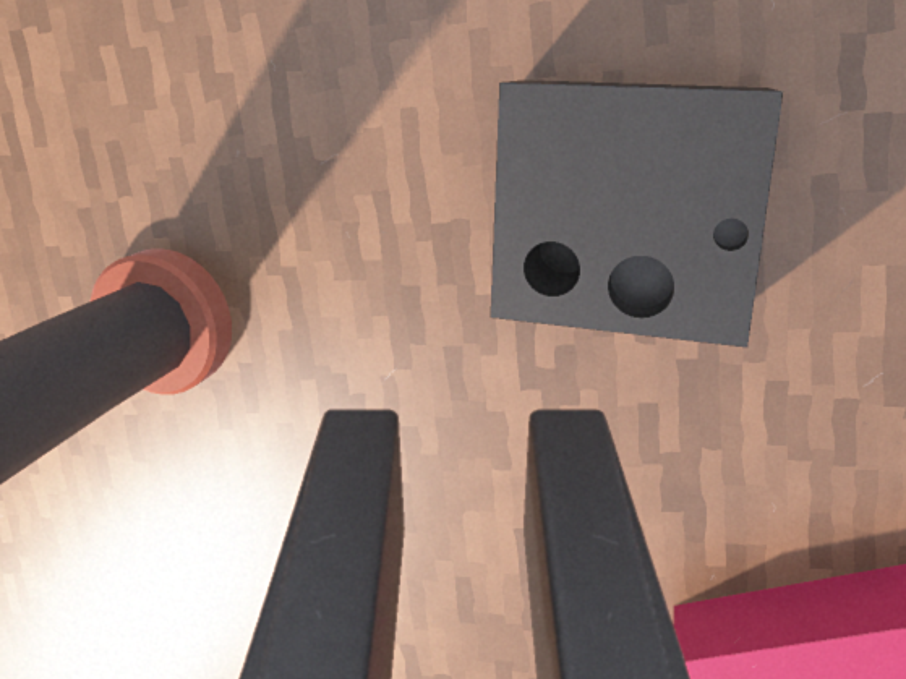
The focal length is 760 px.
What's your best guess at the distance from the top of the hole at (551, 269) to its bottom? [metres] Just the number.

0.043

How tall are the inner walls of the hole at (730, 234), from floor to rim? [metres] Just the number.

0.008

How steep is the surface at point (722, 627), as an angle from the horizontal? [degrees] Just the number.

90

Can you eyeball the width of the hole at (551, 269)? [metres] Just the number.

0.026

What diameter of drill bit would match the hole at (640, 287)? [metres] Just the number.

0.029

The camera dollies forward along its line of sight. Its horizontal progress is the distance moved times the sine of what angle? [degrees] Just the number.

26

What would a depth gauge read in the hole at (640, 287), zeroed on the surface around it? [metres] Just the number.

0.015

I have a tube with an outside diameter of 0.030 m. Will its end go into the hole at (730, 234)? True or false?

False

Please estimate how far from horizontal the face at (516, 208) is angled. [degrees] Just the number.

0

